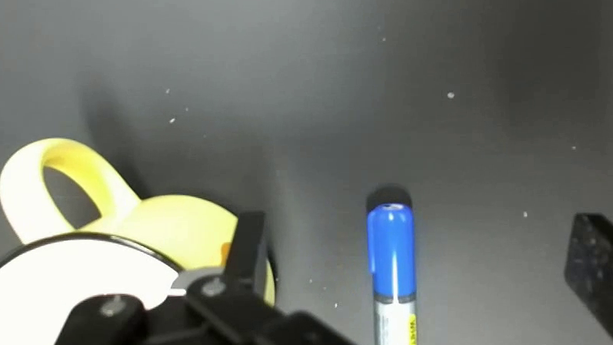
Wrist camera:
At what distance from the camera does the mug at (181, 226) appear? 8.4 inches.
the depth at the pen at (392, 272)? 9.4 inches.
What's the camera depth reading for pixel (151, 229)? 8.0 inches.
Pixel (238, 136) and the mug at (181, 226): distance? 2.1 inches.
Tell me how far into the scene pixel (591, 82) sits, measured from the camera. 9.0 inches.
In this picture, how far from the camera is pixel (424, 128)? 9.4 inches.
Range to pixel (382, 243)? 9.4 inches.
